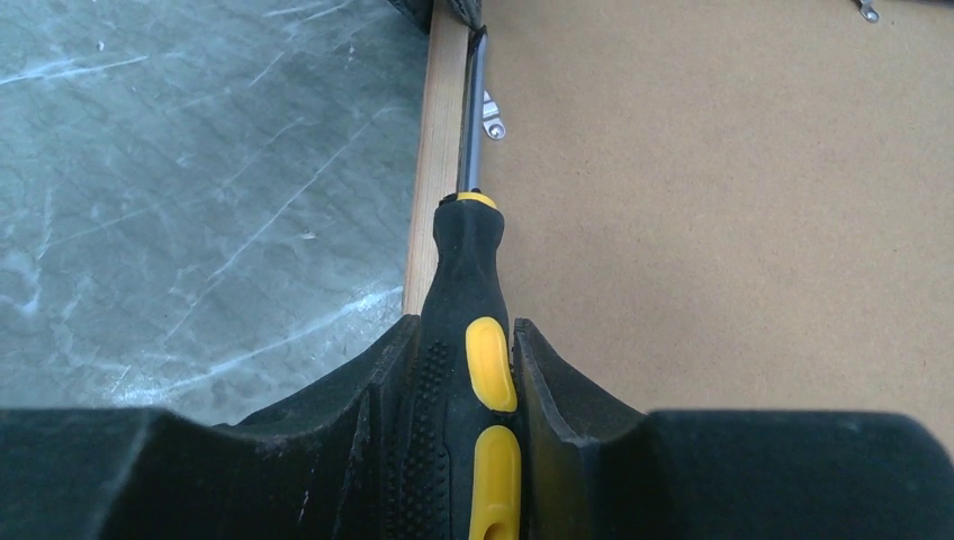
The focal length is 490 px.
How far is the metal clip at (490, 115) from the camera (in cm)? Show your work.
Actual span ≈ 1.9 cm
Edge pixels: (483, 95), (498, 138)
Span in the image = √((498 - 483)² + (138 - 95)²) = 46 px
Distance = focal length × actual span / span in the image = 490 × 1.9 / 46 = 20.2 cm
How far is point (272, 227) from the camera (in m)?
0.18
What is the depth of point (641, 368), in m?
0.17
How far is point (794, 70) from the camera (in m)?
0.22
